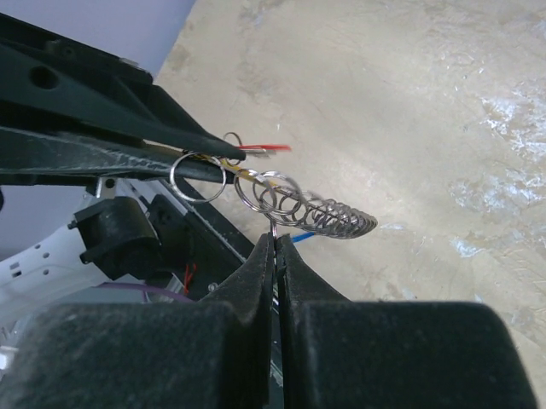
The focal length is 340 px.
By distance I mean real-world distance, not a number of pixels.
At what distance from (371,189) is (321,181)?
0.202ft

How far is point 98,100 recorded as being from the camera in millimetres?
131

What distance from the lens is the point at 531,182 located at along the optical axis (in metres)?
0.292

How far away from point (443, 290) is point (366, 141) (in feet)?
0.577

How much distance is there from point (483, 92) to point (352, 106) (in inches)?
5.20

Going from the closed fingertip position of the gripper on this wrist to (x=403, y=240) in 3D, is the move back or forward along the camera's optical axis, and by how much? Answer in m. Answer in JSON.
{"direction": "forward", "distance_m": 0.193}

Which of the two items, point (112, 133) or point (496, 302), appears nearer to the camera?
point (112, 133)

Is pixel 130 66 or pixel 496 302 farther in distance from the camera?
pixel 496 302

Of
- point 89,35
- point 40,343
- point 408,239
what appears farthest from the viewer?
point 89,35

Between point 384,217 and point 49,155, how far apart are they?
11.96 inches

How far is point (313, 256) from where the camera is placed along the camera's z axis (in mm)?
392

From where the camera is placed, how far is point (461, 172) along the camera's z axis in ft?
1.059

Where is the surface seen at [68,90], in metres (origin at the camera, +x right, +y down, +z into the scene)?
(-0.082, -0.046, 0.128)

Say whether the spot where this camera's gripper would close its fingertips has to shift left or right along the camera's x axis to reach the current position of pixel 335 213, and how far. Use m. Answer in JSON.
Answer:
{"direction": "right", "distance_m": 0.029}

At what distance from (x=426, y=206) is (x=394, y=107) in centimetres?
11.4

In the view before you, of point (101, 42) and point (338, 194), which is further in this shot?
point (101, 42)

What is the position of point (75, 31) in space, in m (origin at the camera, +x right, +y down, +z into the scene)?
(-0.306, -0.268, 0.498)

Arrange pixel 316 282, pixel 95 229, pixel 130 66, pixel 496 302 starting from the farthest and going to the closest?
pixel 95 229 → pixel 496 302 → pixel 130 66 → pixel 316 282

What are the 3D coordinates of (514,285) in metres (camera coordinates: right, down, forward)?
(0.206, 0.067, 0.290)

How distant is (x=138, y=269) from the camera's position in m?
0.390

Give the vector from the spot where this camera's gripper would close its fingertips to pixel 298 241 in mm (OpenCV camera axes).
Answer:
(25, 24, 256)

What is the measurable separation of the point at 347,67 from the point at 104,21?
0.393m

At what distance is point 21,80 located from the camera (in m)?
0.123

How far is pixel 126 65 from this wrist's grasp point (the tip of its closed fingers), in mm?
121

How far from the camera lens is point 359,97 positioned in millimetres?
388

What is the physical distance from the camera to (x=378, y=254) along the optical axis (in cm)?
35.3

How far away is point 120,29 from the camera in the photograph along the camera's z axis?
0.538m
